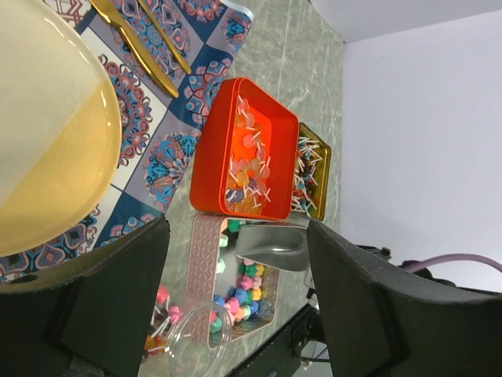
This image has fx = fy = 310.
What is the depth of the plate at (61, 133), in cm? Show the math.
Real size ≈ 18.3 cm
Edges: (60, 19), (60, 233)
Size in the image = 233 - 19 = 214 px
Depth = focal length · real size / size in the image = 310 · 18.3 / 214 = 26.5 cm
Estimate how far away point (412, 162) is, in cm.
85.1
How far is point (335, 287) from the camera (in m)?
0.103
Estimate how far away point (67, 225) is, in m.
0.271
